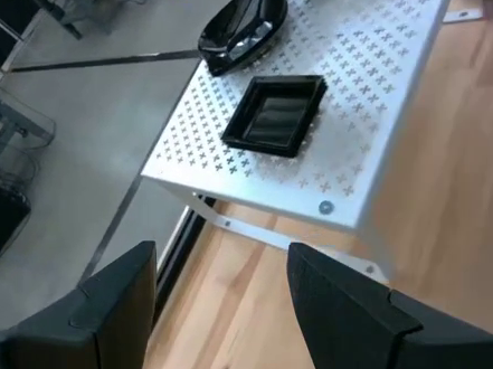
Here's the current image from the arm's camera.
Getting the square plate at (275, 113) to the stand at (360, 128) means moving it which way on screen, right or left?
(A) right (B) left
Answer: A
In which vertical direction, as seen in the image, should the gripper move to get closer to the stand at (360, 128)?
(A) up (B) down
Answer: A
